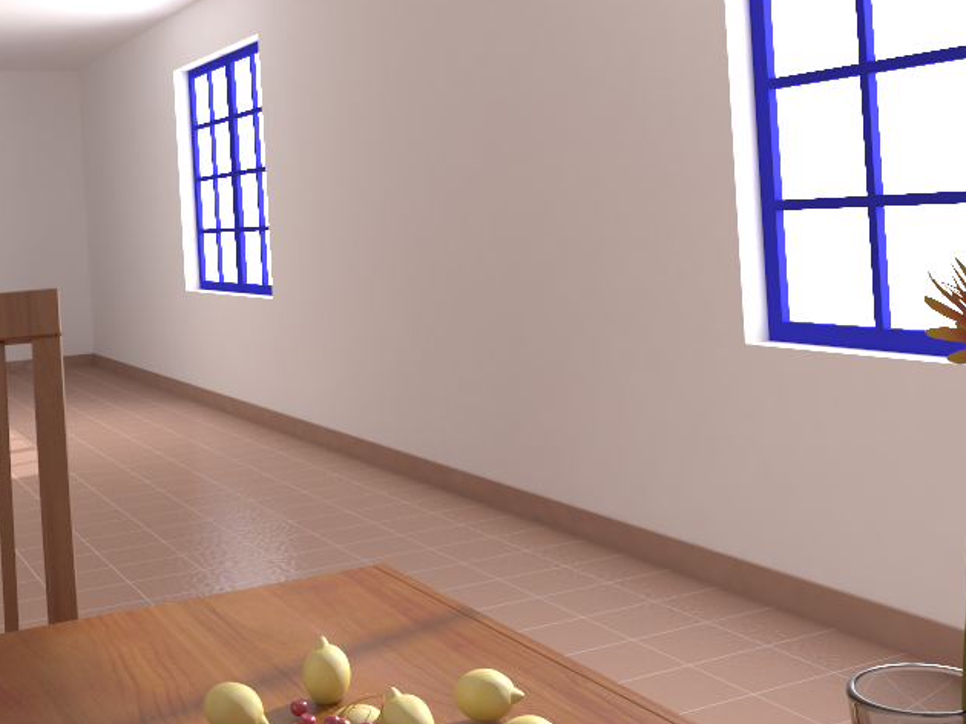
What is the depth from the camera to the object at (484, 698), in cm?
102.4
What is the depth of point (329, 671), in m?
1.071
